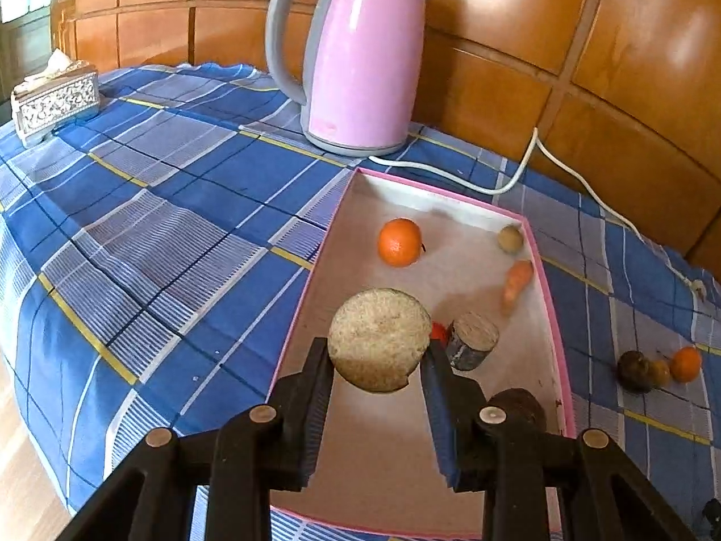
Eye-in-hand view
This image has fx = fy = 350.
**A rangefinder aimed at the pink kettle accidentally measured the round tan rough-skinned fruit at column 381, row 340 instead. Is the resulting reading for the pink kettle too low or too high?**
too low

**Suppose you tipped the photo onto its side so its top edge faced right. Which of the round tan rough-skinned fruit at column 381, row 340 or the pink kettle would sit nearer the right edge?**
the pink kettle

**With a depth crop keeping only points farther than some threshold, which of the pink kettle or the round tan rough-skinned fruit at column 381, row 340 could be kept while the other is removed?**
the pink kettle

